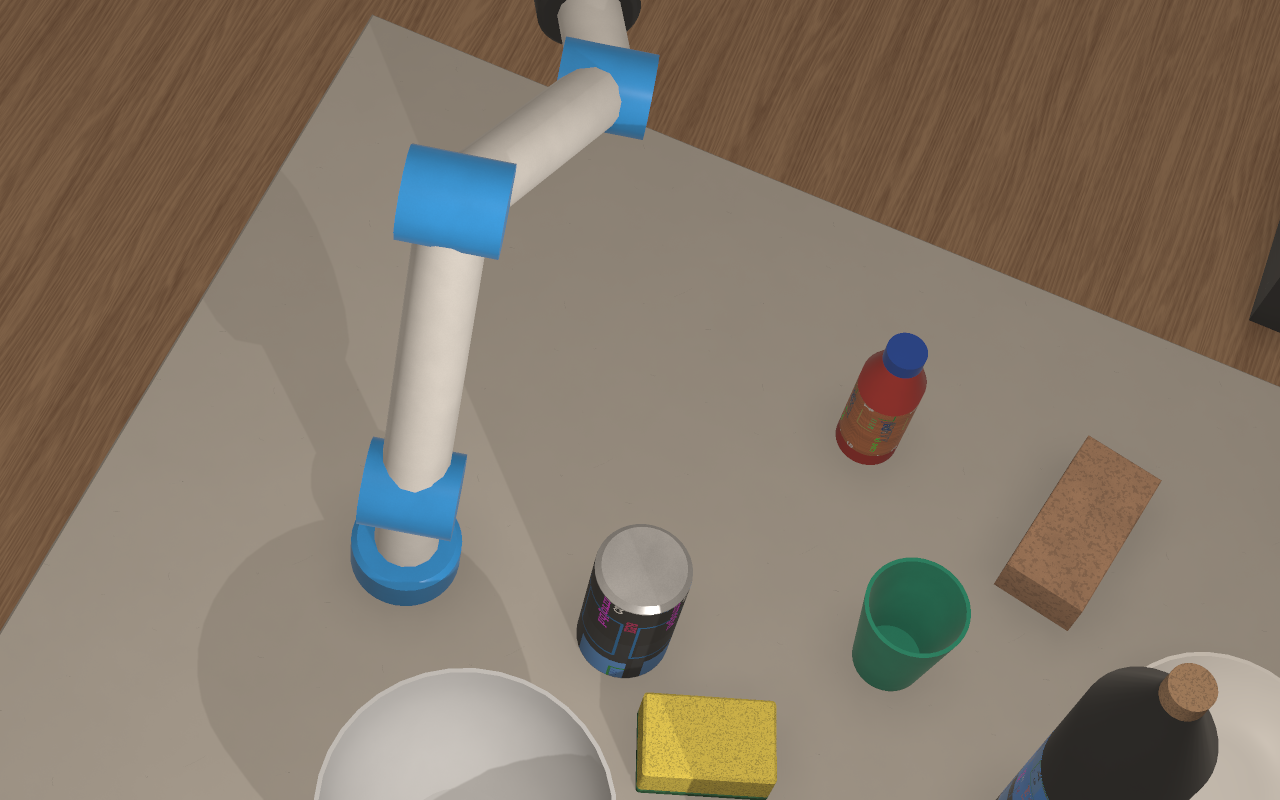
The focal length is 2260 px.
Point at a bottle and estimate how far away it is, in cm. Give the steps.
Pixel: (883, 400)
Edges: (855, 383), (914, 412)
Apparent size = √((914 - 855)² + (412 - 383)²) = 66 px
True size ≈ 4.7 cm
Depth = focal length × true size / apparent size = 2260 × 4.7 / 66 = 160.9 cm
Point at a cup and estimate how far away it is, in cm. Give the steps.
Pixel: (909, 621)
Edges: (897, 690), (929, 560)
Apparent size = √((929 - 897)² + (690 - 560)²) = 134 px
True size ≈ 9.8 cm
Depth = focal length × true size / apparent size = 2260 × 9.8 / 134 = 165.3 cm
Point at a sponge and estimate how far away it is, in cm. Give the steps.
Pixel: (706, 746)
Edges: (636, 742), (776, 750)
Apparent size = √((776 - 636)² + (750 - 742)²) = 140 px
True size ≈ 9.6 cm
Depth = focal length × true size / apparent size = 2260 × 9.6 / 140 = 155.0 cm
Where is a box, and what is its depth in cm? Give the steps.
Pixel: (1078, 533)
Edges: (1031, 607), (1125, 459)
Apparent size = √((1125 - 1031)² + (607 - 459)²) = 175 px
True size ≈ 13.6 cm
Depth = focal length × true size / apparent size = 2260 × 13.6 / 175 = 175.6 cm
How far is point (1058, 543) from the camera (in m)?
1.641
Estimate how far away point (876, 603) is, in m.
1.593
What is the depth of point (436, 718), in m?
1.519
